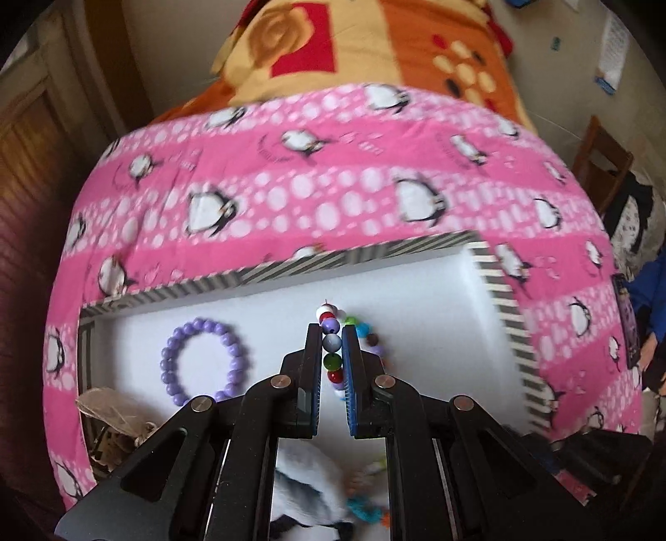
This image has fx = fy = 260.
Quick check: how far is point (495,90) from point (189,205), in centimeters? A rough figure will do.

Around 47 cm

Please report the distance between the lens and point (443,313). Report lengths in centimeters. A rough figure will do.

Around 18 cm

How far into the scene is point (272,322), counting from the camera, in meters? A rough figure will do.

Around 0.17 m

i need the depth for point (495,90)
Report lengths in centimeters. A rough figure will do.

Around 27 cm

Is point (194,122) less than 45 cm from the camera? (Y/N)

Y

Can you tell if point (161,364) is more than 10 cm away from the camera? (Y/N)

Y

